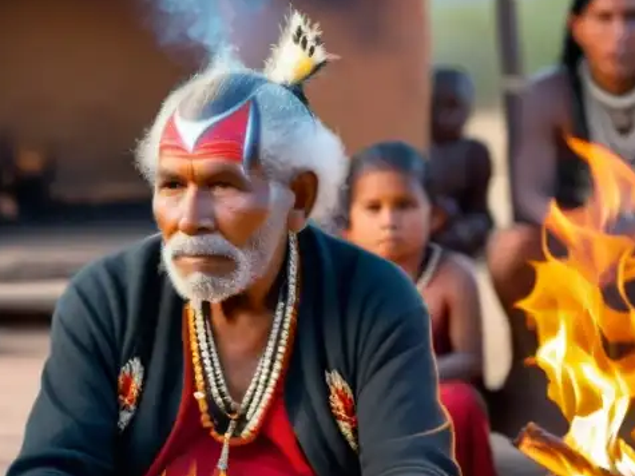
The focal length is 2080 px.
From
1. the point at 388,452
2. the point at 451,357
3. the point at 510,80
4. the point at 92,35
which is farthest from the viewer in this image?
the point at 92,35

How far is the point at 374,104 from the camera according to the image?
11.5 metres

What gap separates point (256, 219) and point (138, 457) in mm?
534

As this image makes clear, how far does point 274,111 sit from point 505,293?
116 inches

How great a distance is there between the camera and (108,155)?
13280mm

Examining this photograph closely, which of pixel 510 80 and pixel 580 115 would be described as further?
pixel 510 80

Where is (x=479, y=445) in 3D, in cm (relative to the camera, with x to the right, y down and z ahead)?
(49, 63, 636)

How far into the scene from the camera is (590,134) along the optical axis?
22.5 feet

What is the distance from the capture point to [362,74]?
11.5 metres

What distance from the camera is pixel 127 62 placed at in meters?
13.1

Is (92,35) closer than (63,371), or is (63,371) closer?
(63,371)

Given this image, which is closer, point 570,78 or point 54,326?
point 54,326

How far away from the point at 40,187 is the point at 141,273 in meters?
8.95

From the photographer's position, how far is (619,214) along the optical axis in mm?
6507

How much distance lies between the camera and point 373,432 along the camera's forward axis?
393cm

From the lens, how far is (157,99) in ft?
43.2

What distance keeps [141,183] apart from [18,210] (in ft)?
3.40

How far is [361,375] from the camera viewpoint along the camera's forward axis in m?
3.98

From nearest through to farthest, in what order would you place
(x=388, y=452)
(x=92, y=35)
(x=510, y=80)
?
1. (x=388, y=452)
2. (x=510, y=80)
3. (x=92, y=35)

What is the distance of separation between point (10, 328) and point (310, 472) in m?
6.81

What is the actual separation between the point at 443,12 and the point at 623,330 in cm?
4638

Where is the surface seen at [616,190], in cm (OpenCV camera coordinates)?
(88, -14, 615)

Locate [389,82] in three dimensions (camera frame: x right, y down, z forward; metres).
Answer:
(0.40, -0.86, 11.49)
